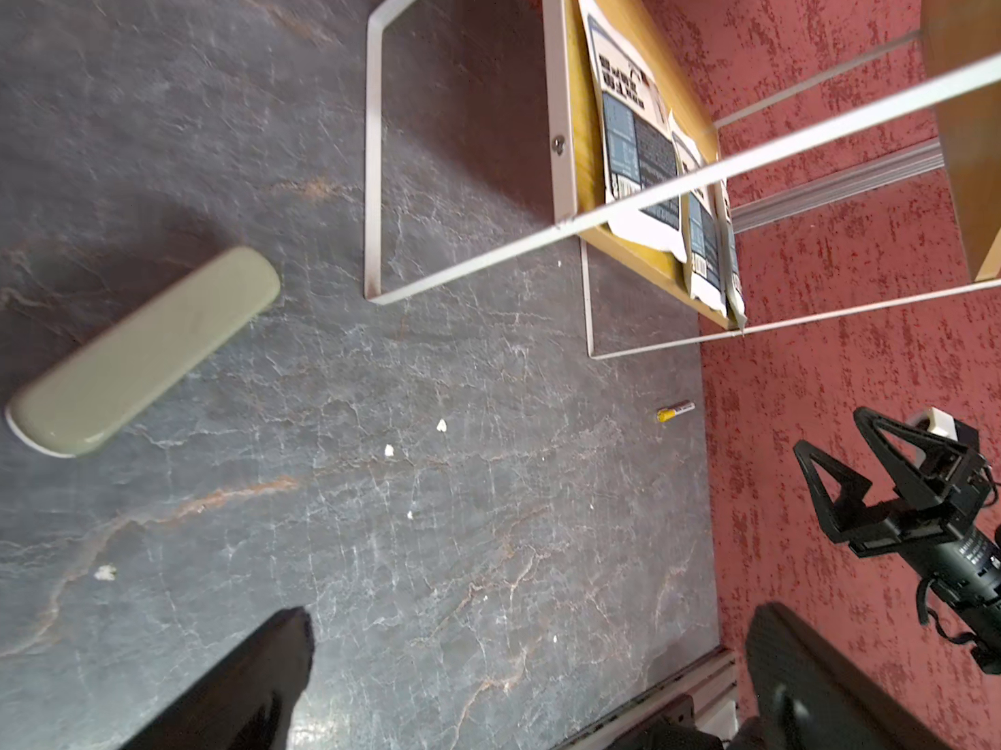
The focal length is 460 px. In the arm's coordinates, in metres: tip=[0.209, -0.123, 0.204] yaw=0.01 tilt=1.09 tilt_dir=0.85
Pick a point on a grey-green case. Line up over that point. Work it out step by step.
Grey-green case: at (141, 352)
Going straight down, the gripper lands at: (194, 556)
Offset right in the image ≈ -0.040 m
Offset up in the image ≈ 0.075 m
Image right, in the arm's axes = (cos(yaw), sin(yaw)) = (cos(0.01), sin(0.01)) = (1.000, 0.010)
Image up, in the arm's axes = (-sin(yaw), cos(yaw)) = (-0.010, 1.000)
Move = offset right * image right + offset up * image up = -0.040 * (1.000, 0.010) + 0.075 * (-0.010, 1.000) = (-0.041, 0.075) m
Target = tip + move = (0.209, -0.123) + (-0.041, 0.075) = (0.168, -0.048) m
Length of the move = sqrt((-0.041)^2 + 0.075^2) = 0.085 m
Lined up before moving (within 0.02 m)? 0.085 >= 0.02, so no
